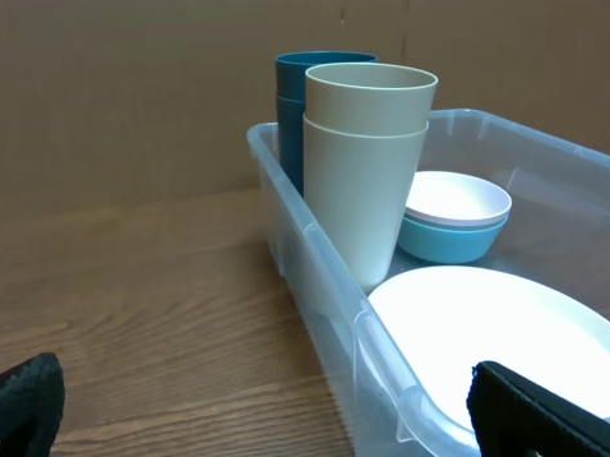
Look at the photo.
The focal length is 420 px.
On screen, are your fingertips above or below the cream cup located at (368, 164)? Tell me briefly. The fingertips appear below the cream cup located at (368, 164) in the shot.
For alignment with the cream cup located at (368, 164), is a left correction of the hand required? No
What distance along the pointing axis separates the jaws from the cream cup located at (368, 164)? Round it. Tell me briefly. 20 cm along the approach axis.
